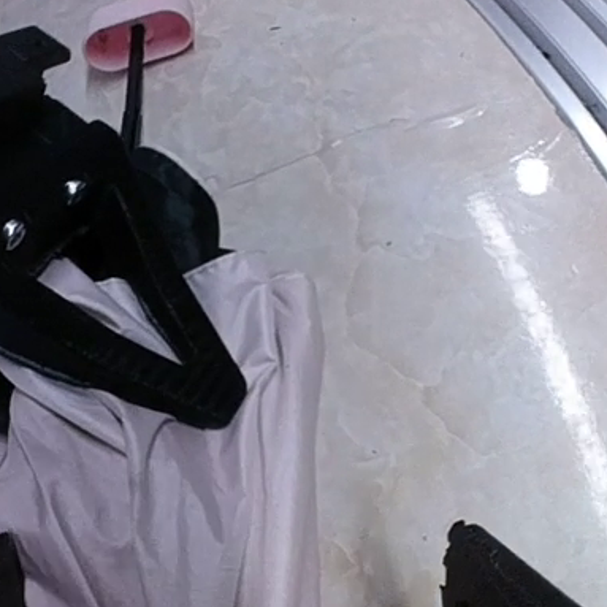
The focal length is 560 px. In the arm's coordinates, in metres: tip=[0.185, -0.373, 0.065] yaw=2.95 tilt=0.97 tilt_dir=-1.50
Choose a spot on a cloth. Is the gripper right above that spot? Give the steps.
Cloth: at (165, 533)
Going straight down, the gripper lands at: (258, 562)
Gap right in the picture ≈ -0.017 m
Gap up in the picture ≈ 0.006 m
Picture right, in the arm's axes = (cos(yaw), sin(yaw)) = (cos(2.95), sin(2.95)) = (-0.982, 0.190)
Picture up, in the arm's axes = (-sin(yaw), cos(yaw)) = (-0.190, -0.982)
Move = gap right × picture right + gap up × picture up = -0.017 × (-0.982, 0.190) + 0.006 × (-0.190, -0.982) = (0.016, -0.009) m
Target = tip + move = (0.185, -0.373) + (0.016, -0.009) = (0.201, -0.382) m
Length of the move = √(0.016² + (-0.009)²) = 0.018 m
Lined up (within 0.02 m)? 0.018 < 0.02, so yes
